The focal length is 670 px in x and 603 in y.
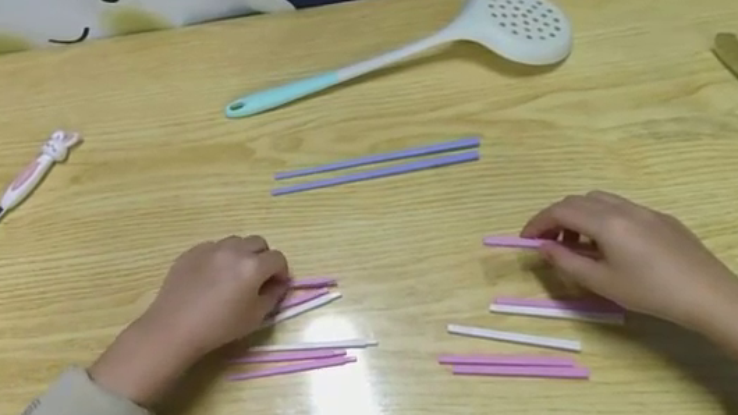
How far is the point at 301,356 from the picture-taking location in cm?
48.1

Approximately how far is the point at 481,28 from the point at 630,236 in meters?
0.25

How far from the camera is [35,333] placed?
49.4 cm

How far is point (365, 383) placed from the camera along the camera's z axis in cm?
47.1

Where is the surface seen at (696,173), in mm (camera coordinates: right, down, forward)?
(240, -29, 542)

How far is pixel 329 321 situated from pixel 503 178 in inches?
7.28

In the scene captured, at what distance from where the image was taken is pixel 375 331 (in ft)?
1.61

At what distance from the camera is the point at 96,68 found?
0.62 metres

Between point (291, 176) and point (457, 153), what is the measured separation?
136mm

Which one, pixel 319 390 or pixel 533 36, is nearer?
pixel 319 390

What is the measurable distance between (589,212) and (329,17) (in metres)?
0.34

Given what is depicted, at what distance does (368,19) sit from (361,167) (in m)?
0.17

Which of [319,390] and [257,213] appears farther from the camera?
[257,213]

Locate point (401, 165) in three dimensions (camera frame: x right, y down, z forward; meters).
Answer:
(0.025, -0.038, 0.552)

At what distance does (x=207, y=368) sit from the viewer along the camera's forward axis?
0.47 meters

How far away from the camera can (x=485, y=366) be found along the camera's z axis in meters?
0.47

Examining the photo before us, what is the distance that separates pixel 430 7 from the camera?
2.055 ft

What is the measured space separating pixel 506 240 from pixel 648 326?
0.384 ft

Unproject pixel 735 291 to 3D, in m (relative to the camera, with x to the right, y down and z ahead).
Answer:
(0.190, 0.049, 0.391)

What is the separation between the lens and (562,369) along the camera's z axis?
47.6 cm
